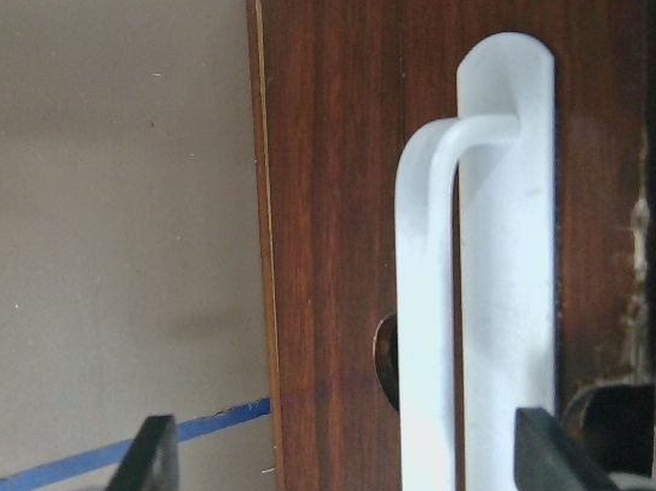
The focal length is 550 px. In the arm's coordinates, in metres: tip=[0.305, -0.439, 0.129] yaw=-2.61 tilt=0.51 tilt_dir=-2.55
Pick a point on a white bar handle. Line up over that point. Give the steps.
White bar handle: pixel (430, 313)
Spot straight below the gripper: (342, 422)
Error right in the image ≈ 0.004 m
Error up in the image ≈ 0.038 m
Image right, in the arm's axes = (cos(yaw), sin(yaw)) = (cos(-2.61), sin(-2.61)) = (-0.862, -0.507)
Image up, in the arm's axes = (-sin(yaw), cos(yaw)) = (0.507, -0.862)
Move = error right * image right + error up * image up = 0.004 * (-0.862, -0.507) + 0.038 * (0.507, -0.862) = (0.016, -0.035) m
Goal = tip + move = (0.305, -0.439) + (0.016, -0.035) = (0.321, -0.474) m
Distance to move = sqrt(0.016^2 + (-0.035)^2) = 0.038 m
Lined up to begin with (within 0.02 m)? 0.038 >= 0.02, so no
